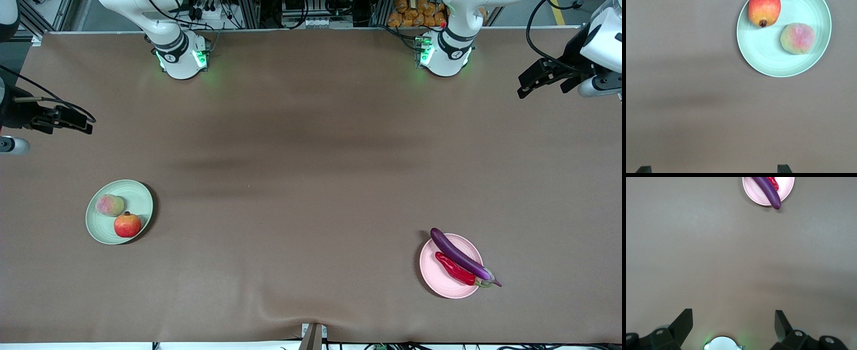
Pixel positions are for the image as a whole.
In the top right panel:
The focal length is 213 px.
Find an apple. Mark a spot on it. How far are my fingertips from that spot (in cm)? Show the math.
Where the fingertips would meet: pixel (714, 168), depth ≈ 16.4 cm
Apple: pixel (764, 8), depth ≈ 45.2 cm
Ahead = object depth - fingertip depth = 45.2 - 16.4 = 28.8 cm
Right of the fingertips ≈ 8.7 cm
Down from the fingertips ≈ -23.7 cm
Distance = √(ahead² + right² + down²) = √(28.8² + 8.7² + (-23.7)²) = 38.3 cm
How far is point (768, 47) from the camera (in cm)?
53.3
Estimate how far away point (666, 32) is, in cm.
54.3
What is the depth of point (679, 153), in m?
0.641
